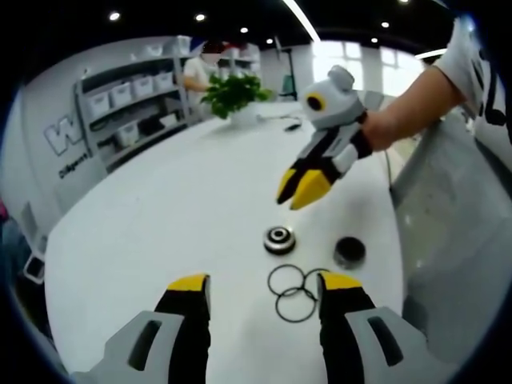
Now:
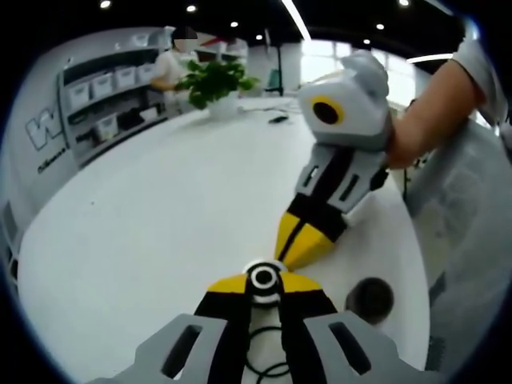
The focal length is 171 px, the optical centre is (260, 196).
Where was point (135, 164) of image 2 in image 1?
[171, 167]
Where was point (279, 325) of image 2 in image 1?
[290, 263]
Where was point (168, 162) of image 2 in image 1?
[202, 165]
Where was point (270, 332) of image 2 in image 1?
[284, 268]
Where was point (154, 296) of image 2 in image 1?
[206, 253]
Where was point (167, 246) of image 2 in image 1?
[214, 222]
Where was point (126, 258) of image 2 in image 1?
[181, 233]
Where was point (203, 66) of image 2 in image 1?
[223, 79]
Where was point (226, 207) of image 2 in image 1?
[254, 196]
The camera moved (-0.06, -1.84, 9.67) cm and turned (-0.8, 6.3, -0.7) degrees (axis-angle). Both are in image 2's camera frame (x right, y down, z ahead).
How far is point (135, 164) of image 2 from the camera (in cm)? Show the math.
Match in image 1: (171, 167)
Lens distortion: too large to triangulate
Estimated depth ≈ 38.4 cm
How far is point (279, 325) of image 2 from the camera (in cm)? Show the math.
Match in image 1: (290, 263)
Lens distortion: too large to triangulate
Estimated depth ≈ 10.3 cm
